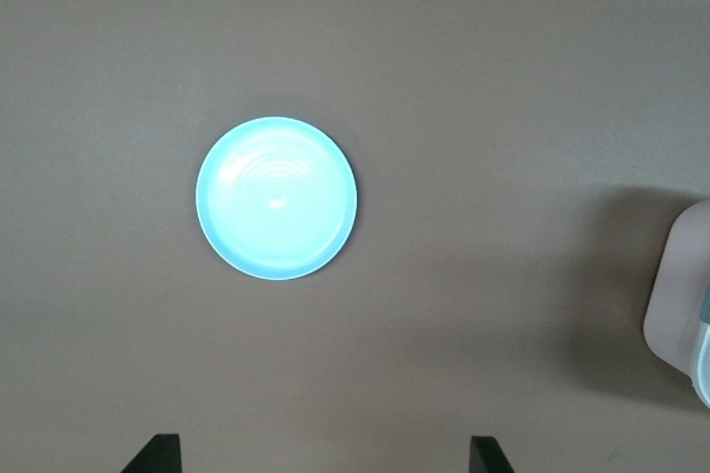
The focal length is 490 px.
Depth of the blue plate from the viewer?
568 millimeters

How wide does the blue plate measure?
184 millimeters

